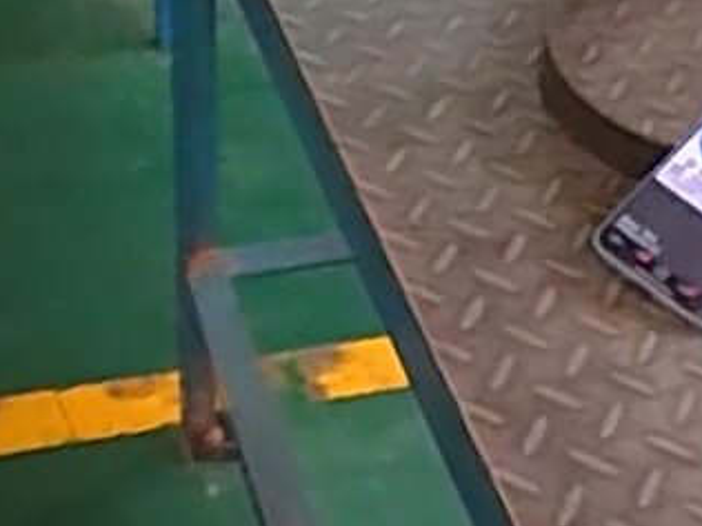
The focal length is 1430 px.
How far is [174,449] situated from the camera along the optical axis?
4.634ft

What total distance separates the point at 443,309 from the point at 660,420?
11.4 centimetres

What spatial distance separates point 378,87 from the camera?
31.40 inches

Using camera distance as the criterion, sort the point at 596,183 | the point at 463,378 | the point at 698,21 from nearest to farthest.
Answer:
the point at 463,378 < the point at 596,183 < the point at 698,21

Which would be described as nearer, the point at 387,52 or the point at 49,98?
the point at 387,52

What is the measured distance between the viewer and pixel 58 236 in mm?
1631

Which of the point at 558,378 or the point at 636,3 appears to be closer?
the point at 558,378

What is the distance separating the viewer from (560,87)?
806 millimetres

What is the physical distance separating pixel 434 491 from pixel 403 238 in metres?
0.733

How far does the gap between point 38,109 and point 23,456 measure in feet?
1.710

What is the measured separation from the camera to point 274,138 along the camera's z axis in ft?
5.831

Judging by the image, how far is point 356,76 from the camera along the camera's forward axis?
0.803 m

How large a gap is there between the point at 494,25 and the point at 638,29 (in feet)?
0.291

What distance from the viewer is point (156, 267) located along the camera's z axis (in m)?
1.602

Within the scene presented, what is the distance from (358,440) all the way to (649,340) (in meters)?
0.802

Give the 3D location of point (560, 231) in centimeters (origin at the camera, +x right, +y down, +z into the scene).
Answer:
(10.7, -1.6, 72.3)

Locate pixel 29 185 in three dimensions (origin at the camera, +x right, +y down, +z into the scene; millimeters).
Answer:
(-370, -90, 1676)

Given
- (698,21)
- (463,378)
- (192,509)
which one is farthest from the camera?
(192,509)

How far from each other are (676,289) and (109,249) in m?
1.024

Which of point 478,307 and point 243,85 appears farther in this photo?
point 243,85

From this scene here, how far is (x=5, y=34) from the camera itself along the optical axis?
184.9 centimetres

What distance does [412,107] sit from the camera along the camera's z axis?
2.590 ft

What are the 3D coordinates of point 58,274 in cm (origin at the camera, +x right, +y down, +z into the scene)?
(-32.0, 1.2, 159.6)
